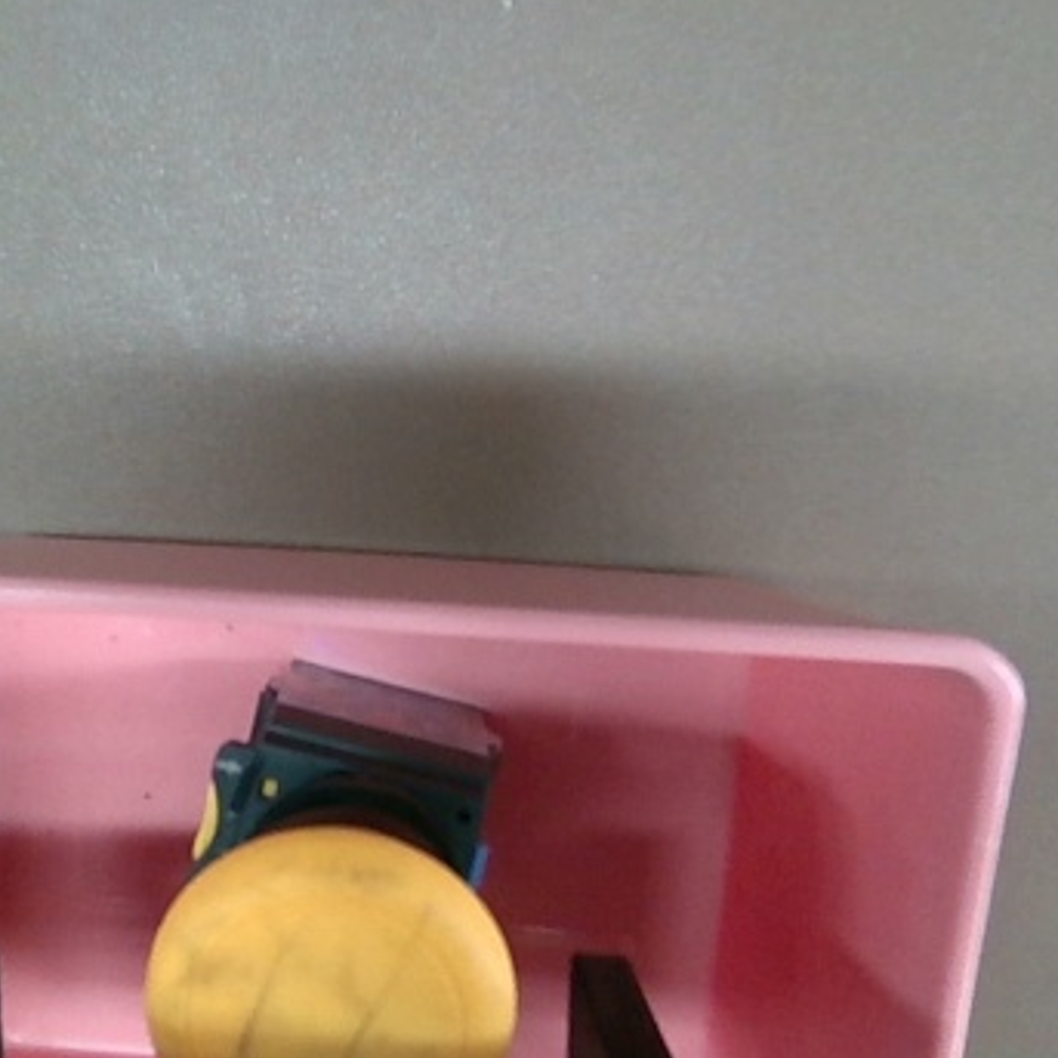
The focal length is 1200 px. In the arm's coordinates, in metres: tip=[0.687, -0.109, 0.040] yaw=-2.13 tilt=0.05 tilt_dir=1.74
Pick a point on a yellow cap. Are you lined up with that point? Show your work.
Yellow cap: at (334, 979)
Spot straight below the gripper: (293, 1003)
Offset right in the image ≈ 0.008 m
Offset up in the image ≈ 0.024 m
Image right, in the arm's axes = (cos(yaw), sin(yaw)) = (cos(-2.13), sin(-2.13)) = (-0.531, -0.848)
Image up, in the arm's axes = (-sin(yaw), cos(yaw)) = (0.848, -0.531)
Move = offset right × image right + offset up × image up = 0.008 × (-0.531, -0.848) + 0.024 × (0.848, -0.531) = (0.016, -0.020) m
New position = tip + move = (0.687, -0.109) + (0.016, -0.020) = (0.703, -0.129) m
Length of the move = √(0.016² + (-0.020)²) = 0.026 m
Lined up (within 0.02 m)? 0.026 ≥ 0.02, so no
